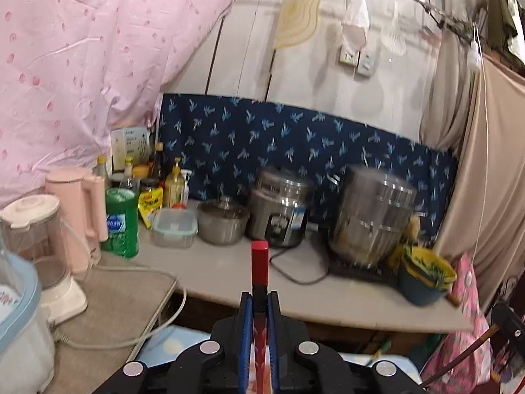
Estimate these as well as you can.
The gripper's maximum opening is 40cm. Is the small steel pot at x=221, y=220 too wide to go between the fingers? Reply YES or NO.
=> NO
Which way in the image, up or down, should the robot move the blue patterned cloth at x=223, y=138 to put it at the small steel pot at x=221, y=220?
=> down
